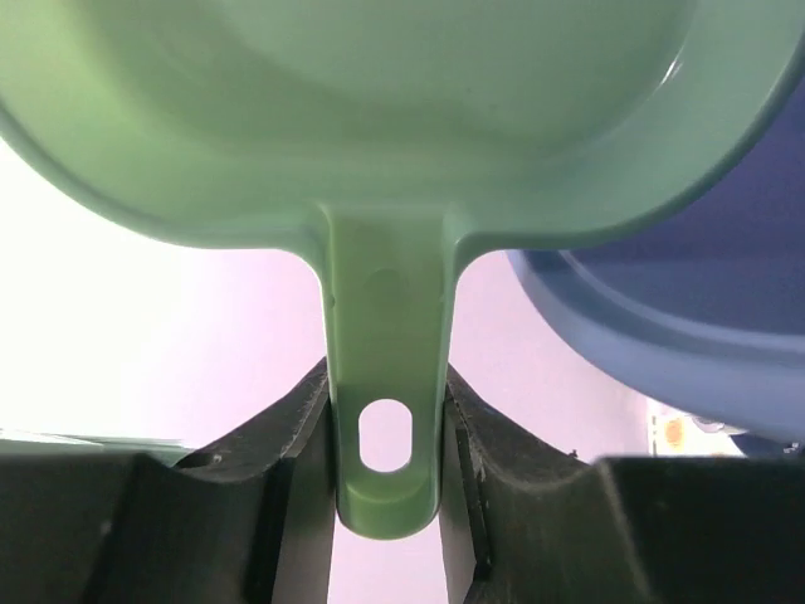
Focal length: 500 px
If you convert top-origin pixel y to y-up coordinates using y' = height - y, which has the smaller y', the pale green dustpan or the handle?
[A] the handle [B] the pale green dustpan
A
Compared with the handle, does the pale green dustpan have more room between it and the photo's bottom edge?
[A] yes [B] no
A
